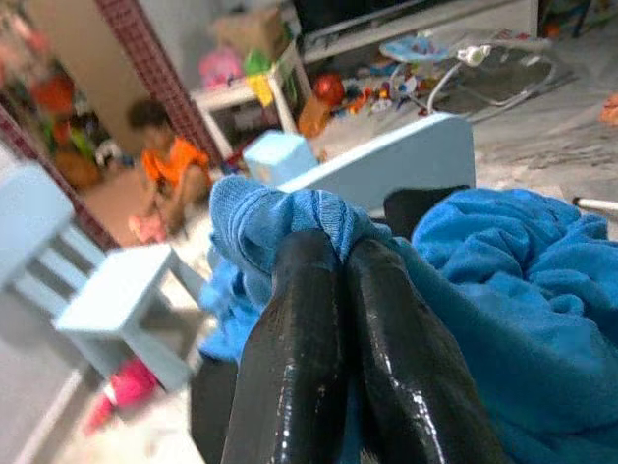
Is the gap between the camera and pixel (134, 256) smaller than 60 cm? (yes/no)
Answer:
no
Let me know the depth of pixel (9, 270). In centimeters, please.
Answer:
95.5
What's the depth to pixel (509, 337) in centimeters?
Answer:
11.3
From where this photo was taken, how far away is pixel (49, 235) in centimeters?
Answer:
103.5
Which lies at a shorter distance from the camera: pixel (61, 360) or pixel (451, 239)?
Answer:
pixel (451, 239)
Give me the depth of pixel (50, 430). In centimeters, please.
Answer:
102.5
